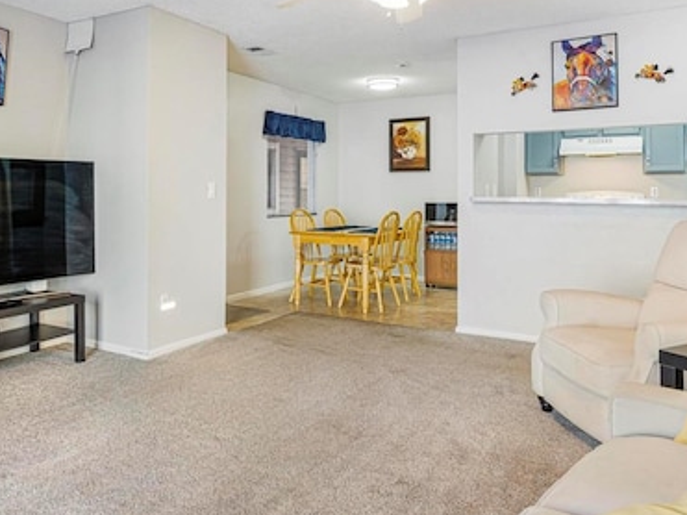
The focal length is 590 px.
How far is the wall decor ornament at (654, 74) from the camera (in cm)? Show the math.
Endpoints: (634, 77), (674, 70)
True size ≈ 26.6 cm
Apparent size = √((674 − 634)² + (77 − 70)²) = 41 px
Depth = focal length × true size / apparent size = 590 × 26.6 / 41 = 382.8 cm
